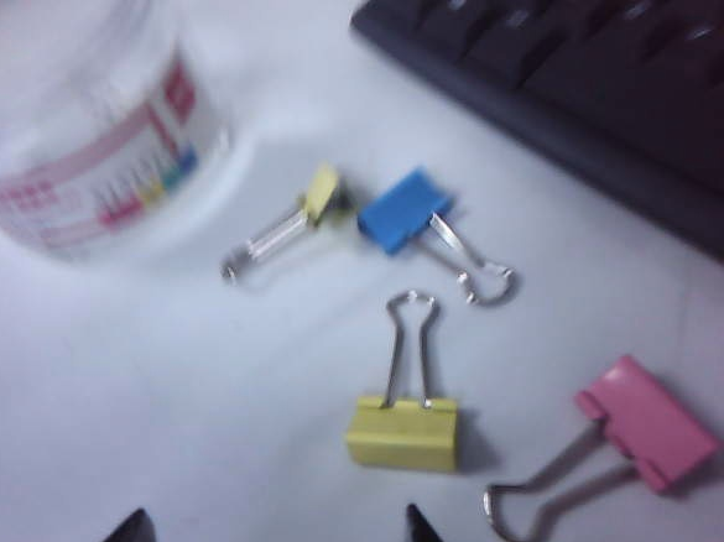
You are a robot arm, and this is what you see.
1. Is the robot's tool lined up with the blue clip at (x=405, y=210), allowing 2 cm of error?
No.
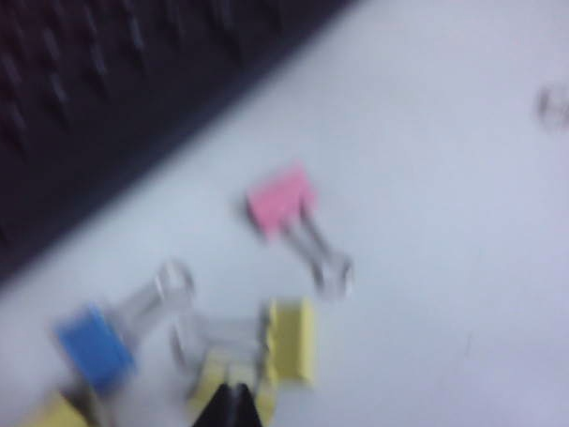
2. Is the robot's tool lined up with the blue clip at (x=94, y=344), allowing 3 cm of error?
No.
